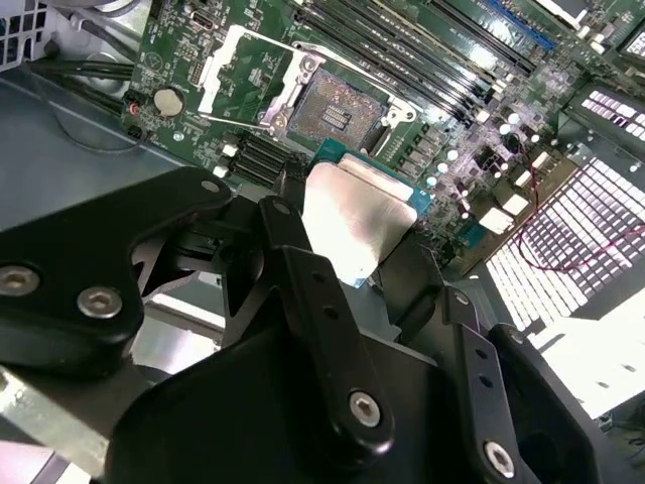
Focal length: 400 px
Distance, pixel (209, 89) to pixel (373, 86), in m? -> It comes to 0.114 m.
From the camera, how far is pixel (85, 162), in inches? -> The depth is 10.4 in.
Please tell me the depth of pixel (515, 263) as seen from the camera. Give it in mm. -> The camera is 300 mm from pixel (515, 263).
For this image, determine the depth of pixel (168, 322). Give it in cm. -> It's about 21.4 cm away.
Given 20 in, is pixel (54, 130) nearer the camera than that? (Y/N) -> Y.
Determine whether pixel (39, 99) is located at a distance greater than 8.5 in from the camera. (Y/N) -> Y.
